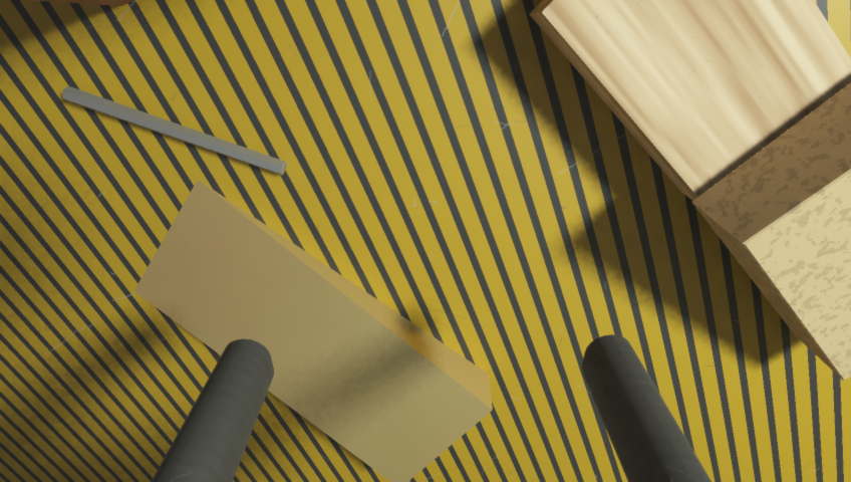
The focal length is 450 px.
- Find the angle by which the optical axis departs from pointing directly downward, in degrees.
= 25
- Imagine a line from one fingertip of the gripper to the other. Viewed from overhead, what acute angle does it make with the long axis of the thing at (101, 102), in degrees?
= 20
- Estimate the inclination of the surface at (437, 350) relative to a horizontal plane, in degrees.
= 90
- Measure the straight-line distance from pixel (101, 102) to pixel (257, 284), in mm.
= 86
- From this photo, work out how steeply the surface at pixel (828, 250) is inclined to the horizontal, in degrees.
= 15
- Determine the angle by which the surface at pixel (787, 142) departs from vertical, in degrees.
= 15
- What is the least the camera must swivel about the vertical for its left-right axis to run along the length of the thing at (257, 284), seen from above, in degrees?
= 38
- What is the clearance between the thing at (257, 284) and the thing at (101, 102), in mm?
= 15
